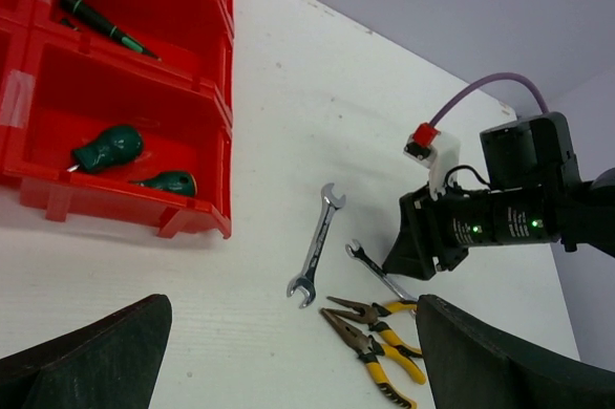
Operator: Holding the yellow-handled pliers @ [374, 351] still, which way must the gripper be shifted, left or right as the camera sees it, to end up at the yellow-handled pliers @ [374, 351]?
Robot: right
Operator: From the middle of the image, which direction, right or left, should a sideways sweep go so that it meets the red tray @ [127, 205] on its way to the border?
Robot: left
